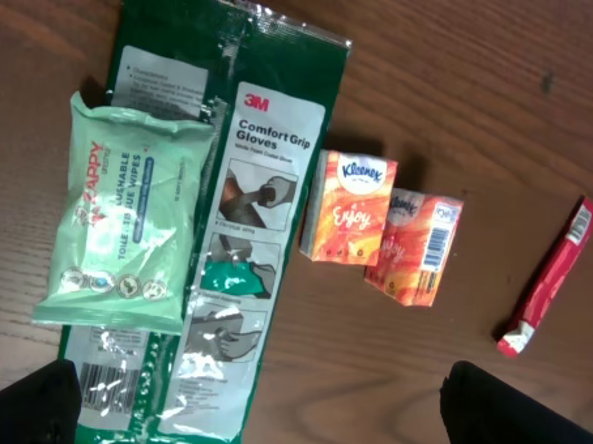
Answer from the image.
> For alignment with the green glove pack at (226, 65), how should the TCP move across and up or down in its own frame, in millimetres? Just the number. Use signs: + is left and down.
(+19, -52)
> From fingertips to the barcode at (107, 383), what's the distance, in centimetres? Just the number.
21
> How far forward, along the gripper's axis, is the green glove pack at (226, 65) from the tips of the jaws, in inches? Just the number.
8
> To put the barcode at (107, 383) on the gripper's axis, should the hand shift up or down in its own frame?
down
